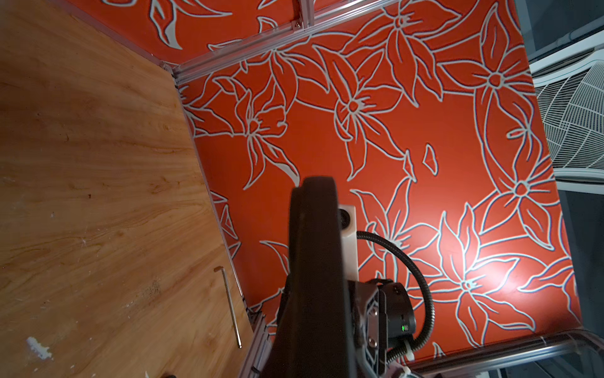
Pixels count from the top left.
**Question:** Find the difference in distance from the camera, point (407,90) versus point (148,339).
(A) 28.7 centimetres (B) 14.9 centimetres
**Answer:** (A) 28.7 centimetres

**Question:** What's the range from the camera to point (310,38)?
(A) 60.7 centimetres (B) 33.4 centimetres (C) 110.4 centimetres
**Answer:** (A) 60.7 centimetres

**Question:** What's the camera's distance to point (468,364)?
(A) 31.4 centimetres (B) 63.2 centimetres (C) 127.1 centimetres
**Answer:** (B) 63.2 centimetres

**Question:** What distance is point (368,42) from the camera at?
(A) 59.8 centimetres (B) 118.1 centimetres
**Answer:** (A) 59.8 centimetres

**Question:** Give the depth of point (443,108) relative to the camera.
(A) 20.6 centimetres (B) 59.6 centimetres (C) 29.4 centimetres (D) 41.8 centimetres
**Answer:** (B) 59.6 centimetres

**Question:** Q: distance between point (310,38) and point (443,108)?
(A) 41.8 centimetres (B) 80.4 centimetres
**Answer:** (A) 41.8 centimetres

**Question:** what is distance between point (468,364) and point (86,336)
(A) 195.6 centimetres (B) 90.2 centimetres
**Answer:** (B) 90.2 centimetres

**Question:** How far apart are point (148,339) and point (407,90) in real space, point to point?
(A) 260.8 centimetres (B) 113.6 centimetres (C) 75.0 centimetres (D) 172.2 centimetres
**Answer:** (C) 75.0 centimetres

